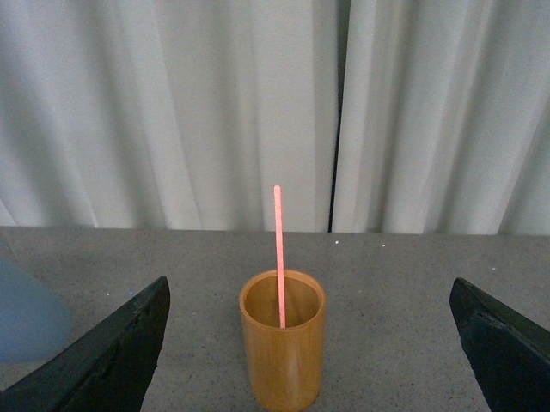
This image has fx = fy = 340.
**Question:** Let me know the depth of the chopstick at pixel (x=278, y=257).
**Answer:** 13.7 inches

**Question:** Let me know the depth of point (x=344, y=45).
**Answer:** 19.8 inches

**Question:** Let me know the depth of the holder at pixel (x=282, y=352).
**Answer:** 11.8 inches

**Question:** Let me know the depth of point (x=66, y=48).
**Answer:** 19.9 inches

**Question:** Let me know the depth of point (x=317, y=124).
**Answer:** 20.9 inches

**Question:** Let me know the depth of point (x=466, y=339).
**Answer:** 3.6 inches

